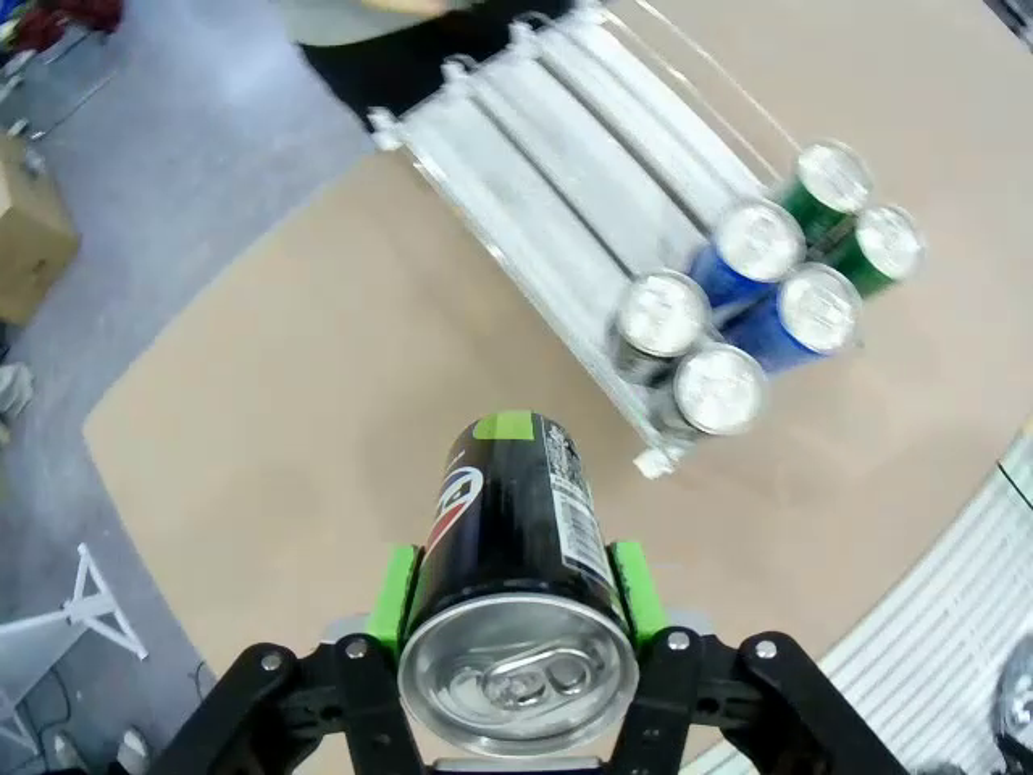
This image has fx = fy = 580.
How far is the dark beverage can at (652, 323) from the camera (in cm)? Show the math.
Physical span ≈ 4.8 cm
Opposite edges: (624, 295), (683, 355)
Apparent span = √((683 - 624)² + (355 - 295)²) = 84 px
Distance = focal length · physical span / apparent span = 580 · 4.8 / 84 = 33.1 cm
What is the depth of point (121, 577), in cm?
135.4
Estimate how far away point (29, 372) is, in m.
1.458
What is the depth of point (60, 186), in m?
1.556
